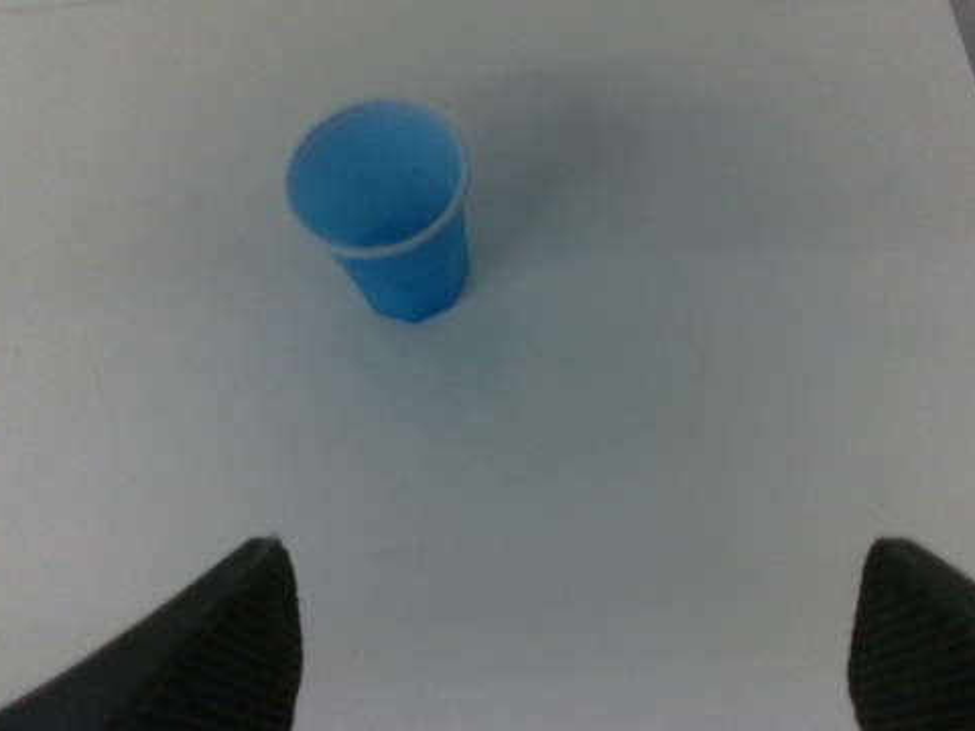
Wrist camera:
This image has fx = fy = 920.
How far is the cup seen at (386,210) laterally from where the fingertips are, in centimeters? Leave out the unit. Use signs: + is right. -6.5
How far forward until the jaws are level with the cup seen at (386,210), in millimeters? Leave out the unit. 283
